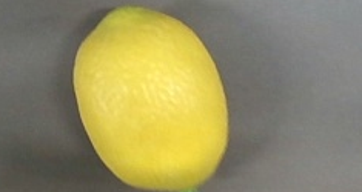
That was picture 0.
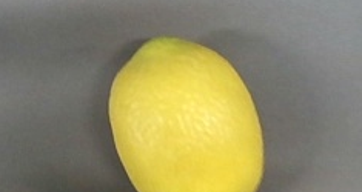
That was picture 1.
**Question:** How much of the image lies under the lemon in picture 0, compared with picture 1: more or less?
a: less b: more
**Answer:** b

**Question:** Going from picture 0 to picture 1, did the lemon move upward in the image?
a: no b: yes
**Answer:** a

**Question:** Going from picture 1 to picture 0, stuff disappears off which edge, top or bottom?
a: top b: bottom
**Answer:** a

